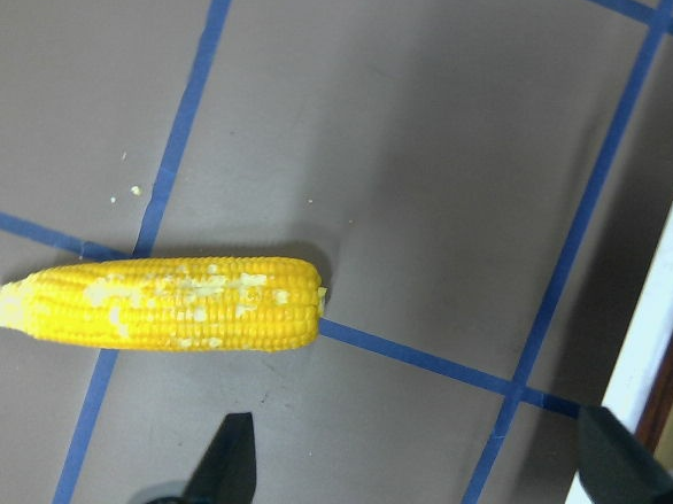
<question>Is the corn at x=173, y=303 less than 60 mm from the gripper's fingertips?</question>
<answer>no</answer>
